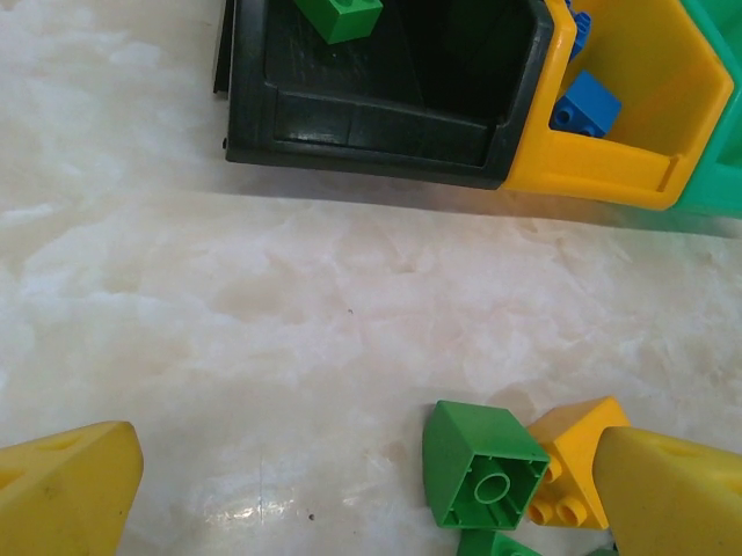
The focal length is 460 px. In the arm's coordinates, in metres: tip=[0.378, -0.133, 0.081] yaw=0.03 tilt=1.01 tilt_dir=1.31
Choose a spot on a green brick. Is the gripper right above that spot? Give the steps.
Green brick: at (490, 539)
Where the gripper would land: (281, 475)
Offset right in the picture: about 0.066 m
Offset up in the picture: about -0.018 m
Picture right, in the arm's axes = (cos(yaw), sin(yaw)) = (cos(0.03), sin(0.03)) = (1.000, 0.030)
Picture up, in the arm's axes = (-sin(yaw), cos(yaw)) = (-0.030, 1.000)
Move = offset right * picture right + offset up * picture up = 0.066 * (1.000, 0.030) + (-0.018) * (-0.030, 1.000) = (0.067, -0.016) m
New position = tip + move = (0.378, -0.133) + (0.067, -0.016) = (0.445, -0.149) m
Length of the move = sqrt(0.067^2 + (-0.016)^2) = 0.069 m
Lined up (within 0.02 m)? 0.069 >= 0.02, so no
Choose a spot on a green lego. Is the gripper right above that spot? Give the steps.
Green lego: at (485, 466)
Where the gripper would land: (281, 475)
Offset right in the picture: about 0.063 m
Offset up in the picture: about 0.003 m
Picture right, in the arm's axes = (cos(yaw), sin(yaw)) = (cos(0.03), sin(0.03)) = (1.000, 0.030)
Picture up, in the arm's axes = (-sin(yaw), cos(yaw)) = (-0.030, 1.000)
Move = offset right * picture right + offset up * picture up = 0.063 * (1.000, 0.030) + 0.003 * (-0.030, 1.000) = (0.063, 0.005) m
New position = tip + move = (0.378, -0.133) + (0.063, 0.005) = (0.441, -0.128) m
Length of the move = sqrt(0.063^2 + 0.005^2) = 0.063 m
Lined up (within 0.02 m)? 0.063 >= 0.02, so no
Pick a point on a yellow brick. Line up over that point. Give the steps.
Yellow brick: at (565, 500)
Where the gripper would land: (281, 475)
Offset right in the picture: about 0.092 m
Offset up in the picture: about -0.007 m
Picture right, in the arm's axes = (cos(yaw), sin(yaw)) = (cos(0.03), sin(0.03)) = (1.000, 0.030)
Picture up, in the arm's axes = (-sin(yaw), cos(yaw)) = (-0.030, 1.000)
Move = offset right * picture right + offset up * picture up = 0.092 * (1.000, 0.030) + (-0.007) * (-0.030, 1.000) = (0.092, -0.004) m
New position = tip + move = (0.378, -0.133) + (0.092, -0.004) = (0.470, -0.137) m
Length of the move = sqrt(0.092^2 + (-0.004)^2) = 0.092 m
Already lined up (within 0.02 m)? 0.092 >= 0.02, so no
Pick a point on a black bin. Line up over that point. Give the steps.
Black bin: at (423, 78)
Where the gripper would land: (281, 475)
Offset right in the picture: about 0.055 m
Offset up in the picture: about 0.200 m
Picture right, in the arm's axes = (cos(yaw), sin(yaw)) = (cos(0.03), sin(0.03)) = (1.000, 0.030)
Picture up, in the arm's axes = (-sin(yaw), cos(yaw)) = (-0.030, 1.000)
Move = offset right * picture right + offset up * picture up = 0.055 * (1.000, 0.030) + 0.200 * (-0.030, 1.000) = (0.049, 0.202) m
New position = tip + move = (0.378, -0.133) + (0.049, 0.202) = (0.427, 0.069) m
Length of the move = sqrt(0.049^2 + 0.202^2) = 0.208 m
Already lined up (within 0.02 m)? 0.208 >= 0.02, so no
